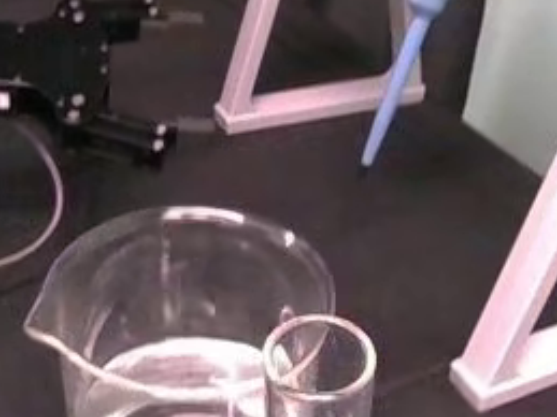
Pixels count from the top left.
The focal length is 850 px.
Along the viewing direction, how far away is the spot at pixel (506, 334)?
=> Close to 383 mm.
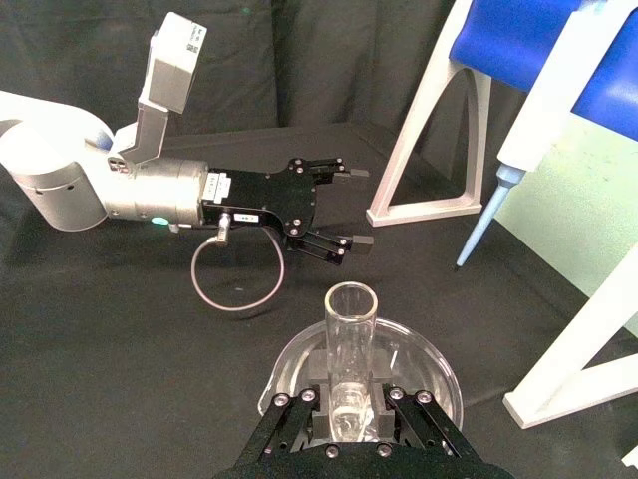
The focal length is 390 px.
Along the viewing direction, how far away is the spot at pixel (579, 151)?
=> Close to 699 mm.
